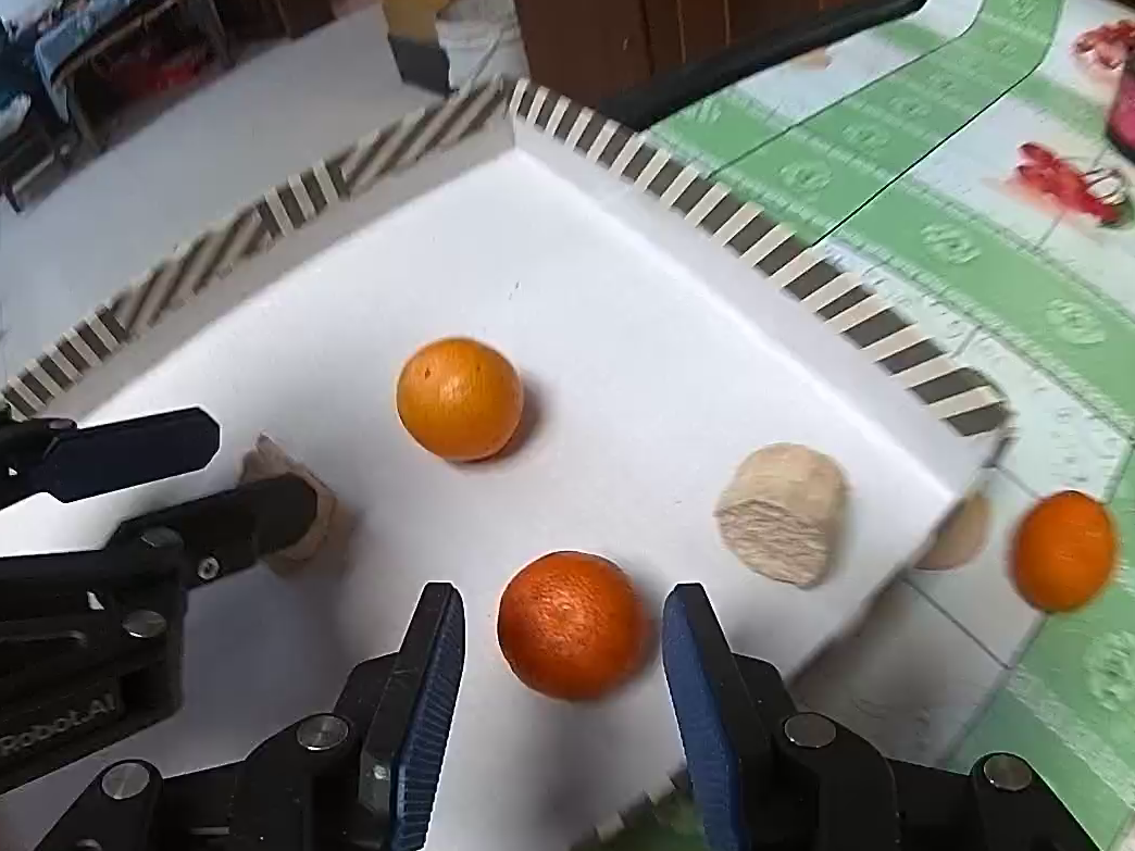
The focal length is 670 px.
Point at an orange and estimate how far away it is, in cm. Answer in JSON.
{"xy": [459, 391], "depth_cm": 17.0}
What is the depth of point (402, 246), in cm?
24.5
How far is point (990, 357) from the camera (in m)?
0.187
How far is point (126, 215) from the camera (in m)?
2.095
